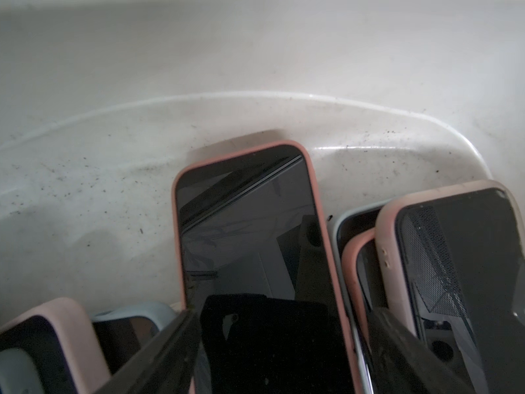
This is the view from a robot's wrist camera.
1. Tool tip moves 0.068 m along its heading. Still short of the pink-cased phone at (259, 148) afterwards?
no
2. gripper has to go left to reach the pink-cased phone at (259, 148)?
yes
